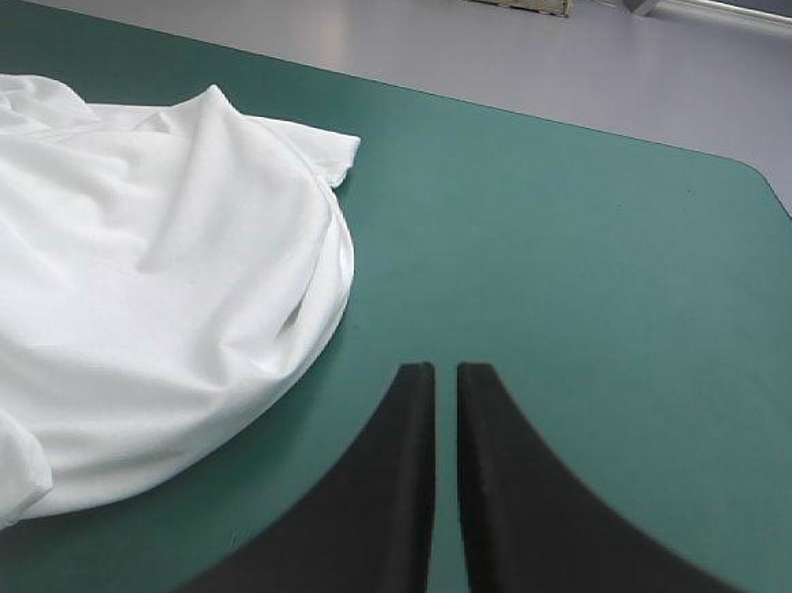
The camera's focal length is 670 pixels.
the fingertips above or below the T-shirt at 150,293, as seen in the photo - below
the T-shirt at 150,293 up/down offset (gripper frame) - down 81 mm
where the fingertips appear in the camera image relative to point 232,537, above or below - above
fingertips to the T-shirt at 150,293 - 276 mm
